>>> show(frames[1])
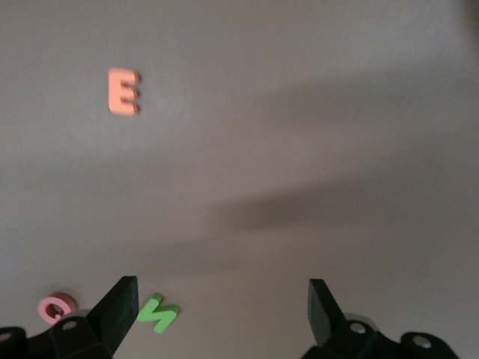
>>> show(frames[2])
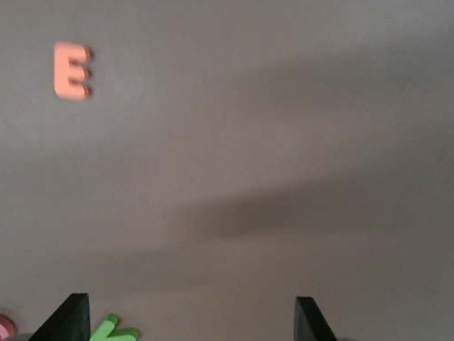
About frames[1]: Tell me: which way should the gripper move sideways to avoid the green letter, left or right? right
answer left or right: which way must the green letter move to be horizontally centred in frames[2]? right
